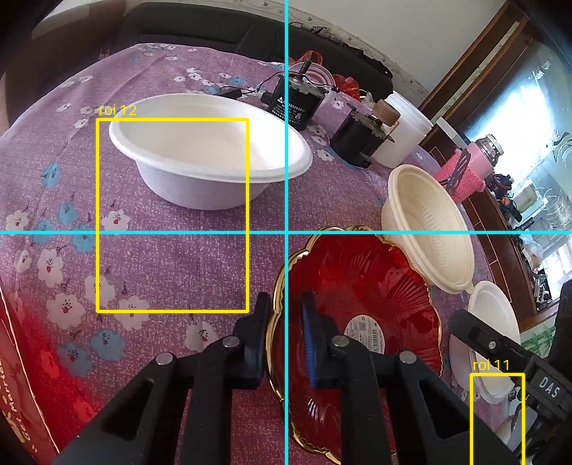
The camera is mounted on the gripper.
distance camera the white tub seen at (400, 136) 26.0 centimeters.
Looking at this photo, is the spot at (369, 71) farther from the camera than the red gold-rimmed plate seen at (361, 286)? Yes.
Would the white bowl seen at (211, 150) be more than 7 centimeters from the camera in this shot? Yes.
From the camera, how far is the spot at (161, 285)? 10.6 centimeters.
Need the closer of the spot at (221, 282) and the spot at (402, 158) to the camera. The spot at (221, 282).
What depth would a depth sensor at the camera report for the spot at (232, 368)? 6.7 centimeters.
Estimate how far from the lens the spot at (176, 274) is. 11.3 centimeters.
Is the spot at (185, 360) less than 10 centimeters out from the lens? Yes.
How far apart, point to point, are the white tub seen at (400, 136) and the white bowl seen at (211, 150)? 25.9 centimeters.
